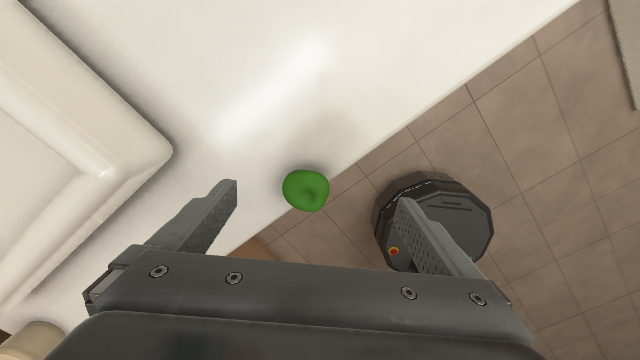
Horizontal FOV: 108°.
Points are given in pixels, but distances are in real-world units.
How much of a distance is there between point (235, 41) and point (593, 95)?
62.71 inches

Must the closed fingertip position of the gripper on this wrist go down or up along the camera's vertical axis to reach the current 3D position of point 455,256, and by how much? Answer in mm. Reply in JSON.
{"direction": "down", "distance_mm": 20}

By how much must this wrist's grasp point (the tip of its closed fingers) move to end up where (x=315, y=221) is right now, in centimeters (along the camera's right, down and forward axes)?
(-2.4, 22.3, 117.7)

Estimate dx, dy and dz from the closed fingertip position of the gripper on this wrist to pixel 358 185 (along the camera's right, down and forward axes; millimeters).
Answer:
(207, 15, 1087)

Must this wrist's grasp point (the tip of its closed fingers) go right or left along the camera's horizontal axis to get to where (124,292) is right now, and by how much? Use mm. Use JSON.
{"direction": "left", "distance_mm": 47}

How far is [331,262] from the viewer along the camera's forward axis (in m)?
1.46

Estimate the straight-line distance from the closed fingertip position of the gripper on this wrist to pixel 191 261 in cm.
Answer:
10.1

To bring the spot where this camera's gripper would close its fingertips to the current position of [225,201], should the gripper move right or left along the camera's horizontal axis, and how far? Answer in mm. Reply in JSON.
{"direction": "left", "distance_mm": 55}

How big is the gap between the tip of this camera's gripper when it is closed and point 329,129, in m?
0.12

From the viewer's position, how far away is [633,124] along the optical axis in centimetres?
112.0

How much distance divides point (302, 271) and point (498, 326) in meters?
0.05

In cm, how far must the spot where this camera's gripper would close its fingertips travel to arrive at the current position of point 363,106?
13.6

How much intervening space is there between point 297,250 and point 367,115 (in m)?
1.28

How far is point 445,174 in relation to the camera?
116.0 cm

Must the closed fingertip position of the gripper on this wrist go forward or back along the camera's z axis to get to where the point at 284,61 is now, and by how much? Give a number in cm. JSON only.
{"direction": "forward", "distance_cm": 7.0}

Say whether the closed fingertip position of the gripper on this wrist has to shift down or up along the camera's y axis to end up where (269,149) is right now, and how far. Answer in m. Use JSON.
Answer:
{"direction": "up", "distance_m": 0.050}

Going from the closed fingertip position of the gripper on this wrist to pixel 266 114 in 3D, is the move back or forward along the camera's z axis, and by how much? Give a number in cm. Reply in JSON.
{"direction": "forward", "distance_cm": 9.0}

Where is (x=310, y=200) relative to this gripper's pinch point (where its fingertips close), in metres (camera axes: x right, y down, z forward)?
(-0.009, 0.008, 0.098)

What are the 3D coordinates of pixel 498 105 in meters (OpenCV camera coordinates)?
(0.827, -0.345, 1.087)

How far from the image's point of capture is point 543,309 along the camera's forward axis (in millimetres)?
1623
